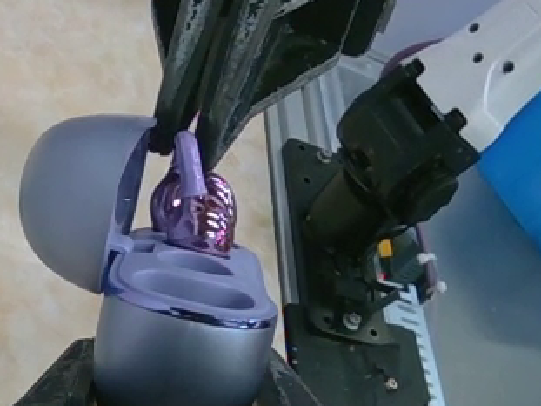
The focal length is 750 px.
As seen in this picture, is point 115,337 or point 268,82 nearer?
point 115,337

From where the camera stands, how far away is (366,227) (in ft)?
1.878

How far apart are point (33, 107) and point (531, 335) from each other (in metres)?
0.463

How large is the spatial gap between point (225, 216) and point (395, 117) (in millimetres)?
399

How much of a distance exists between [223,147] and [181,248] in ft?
0.122

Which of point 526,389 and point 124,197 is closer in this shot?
point 124,197

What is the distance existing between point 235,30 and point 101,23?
0.538 m

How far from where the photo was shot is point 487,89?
49.8 cm

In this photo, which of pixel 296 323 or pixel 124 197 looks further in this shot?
pixel 296 323

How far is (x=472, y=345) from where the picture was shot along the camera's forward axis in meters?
0.629

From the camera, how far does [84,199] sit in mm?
105

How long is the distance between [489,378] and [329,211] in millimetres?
188

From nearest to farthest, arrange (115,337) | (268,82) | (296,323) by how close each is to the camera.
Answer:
1. (115,337)
2. (268,82)
3. (296,323)

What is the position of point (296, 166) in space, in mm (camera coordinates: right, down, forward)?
(20, -30, 647)

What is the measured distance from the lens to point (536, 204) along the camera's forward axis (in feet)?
2.528

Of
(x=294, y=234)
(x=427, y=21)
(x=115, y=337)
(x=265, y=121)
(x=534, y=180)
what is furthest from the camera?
(x=427, y=21)

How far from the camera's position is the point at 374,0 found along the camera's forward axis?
0.679ft

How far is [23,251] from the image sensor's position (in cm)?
45.6

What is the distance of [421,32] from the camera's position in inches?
34.32

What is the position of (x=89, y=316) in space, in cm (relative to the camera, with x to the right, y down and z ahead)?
(-11.2, 7.0, 45.2)

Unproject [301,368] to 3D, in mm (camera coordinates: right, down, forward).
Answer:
(20, 114, 516)

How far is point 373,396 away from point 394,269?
142 mm

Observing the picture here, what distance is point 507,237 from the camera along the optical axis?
2.521ft
